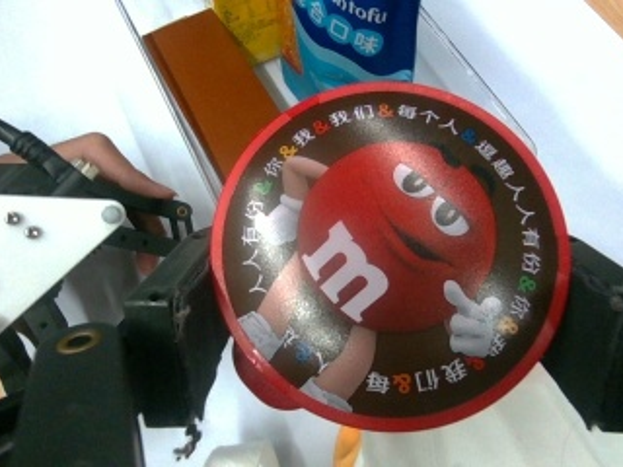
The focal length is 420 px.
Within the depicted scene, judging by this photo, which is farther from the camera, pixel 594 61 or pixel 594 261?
pixel 594 61

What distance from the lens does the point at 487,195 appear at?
0.264 feet

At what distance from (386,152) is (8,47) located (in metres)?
0.384

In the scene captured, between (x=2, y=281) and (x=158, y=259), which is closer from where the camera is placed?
(x=2, y=281)

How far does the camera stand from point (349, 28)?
199 millimetres

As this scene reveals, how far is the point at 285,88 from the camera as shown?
318 millimetres

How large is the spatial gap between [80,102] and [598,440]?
0.409 meters

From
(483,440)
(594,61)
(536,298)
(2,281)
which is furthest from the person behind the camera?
(594,61)

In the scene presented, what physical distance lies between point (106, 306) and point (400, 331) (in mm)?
245

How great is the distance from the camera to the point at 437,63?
0.324 metres

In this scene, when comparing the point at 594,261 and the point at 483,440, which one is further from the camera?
the point at 483,440

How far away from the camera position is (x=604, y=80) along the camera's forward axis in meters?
0.310

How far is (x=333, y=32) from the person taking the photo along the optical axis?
20.7 centimetres

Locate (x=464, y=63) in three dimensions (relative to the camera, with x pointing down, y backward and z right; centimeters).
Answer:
(-13.2, -32.1, 11.9)

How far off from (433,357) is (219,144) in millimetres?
189

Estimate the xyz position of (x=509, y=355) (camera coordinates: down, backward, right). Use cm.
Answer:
(2.2, -7.4, 3.6)

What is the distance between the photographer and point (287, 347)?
3.02 inches

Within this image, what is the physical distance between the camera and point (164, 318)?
0.226ft

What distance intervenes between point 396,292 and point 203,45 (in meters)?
0.235

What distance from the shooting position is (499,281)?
0.253 feet

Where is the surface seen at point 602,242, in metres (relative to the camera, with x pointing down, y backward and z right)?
(0.006, -0.268, 0.193)

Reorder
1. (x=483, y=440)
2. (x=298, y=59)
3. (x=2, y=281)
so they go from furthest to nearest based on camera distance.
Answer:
(x=298, y=59) → (x=483, y=440) → (x=2, y=281)

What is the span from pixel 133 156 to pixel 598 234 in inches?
12.75
